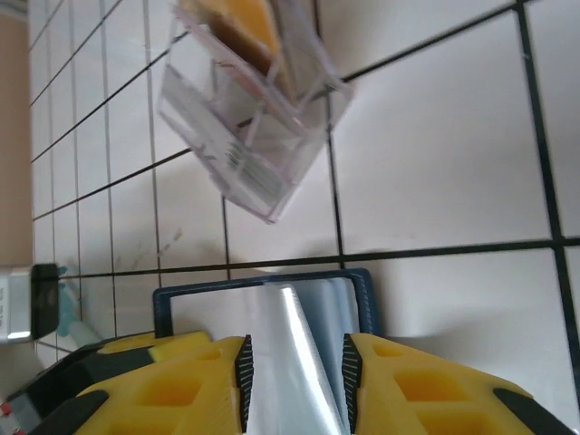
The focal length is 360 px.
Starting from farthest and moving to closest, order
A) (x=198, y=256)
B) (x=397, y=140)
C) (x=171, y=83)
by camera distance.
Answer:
(x=198, y=256), (x=171, y=83), (x=397, y=140)

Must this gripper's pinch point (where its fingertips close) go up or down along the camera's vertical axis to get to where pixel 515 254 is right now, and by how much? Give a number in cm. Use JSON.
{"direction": "up", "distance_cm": 2.1}

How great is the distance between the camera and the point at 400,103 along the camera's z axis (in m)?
0.181

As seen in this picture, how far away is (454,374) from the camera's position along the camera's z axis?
0.068m

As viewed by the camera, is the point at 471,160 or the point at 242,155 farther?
the point at 242,155

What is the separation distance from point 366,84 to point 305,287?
0.117 m

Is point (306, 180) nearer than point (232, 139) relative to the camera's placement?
No

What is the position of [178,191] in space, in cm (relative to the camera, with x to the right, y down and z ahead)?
(-9.7, -2.6, 31.2)

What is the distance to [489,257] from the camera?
154 mm

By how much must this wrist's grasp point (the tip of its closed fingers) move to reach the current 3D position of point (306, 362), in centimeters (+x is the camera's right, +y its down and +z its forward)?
(0.7, 4.1, 9.7)

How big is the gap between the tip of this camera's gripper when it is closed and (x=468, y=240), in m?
0.105

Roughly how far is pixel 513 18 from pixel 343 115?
0.087 m

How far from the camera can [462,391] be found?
63mm

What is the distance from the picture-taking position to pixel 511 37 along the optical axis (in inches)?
5.86

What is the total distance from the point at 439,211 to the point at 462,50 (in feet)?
0.243

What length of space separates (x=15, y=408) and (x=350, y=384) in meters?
0.166

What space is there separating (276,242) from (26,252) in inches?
24.09

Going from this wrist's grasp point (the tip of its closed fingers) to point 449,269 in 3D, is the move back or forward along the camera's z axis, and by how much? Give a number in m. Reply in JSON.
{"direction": "forward", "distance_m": 0.072}

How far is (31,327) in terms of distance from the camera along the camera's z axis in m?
0.187

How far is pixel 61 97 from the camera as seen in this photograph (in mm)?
515

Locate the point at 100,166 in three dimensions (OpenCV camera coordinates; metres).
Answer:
(-0.225, -0.065, 0.422)

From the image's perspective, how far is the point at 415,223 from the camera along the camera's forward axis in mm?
175

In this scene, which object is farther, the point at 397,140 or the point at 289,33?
the point at 397,140

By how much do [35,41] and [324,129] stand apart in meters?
0.652

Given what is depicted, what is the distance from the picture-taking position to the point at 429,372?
70 mm

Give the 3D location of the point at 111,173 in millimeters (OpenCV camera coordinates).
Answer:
(-199, -54, 399)

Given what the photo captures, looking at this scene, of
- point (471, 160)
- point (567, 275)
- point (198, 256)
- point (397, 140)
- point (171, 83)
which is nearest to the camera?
point (567, 275)
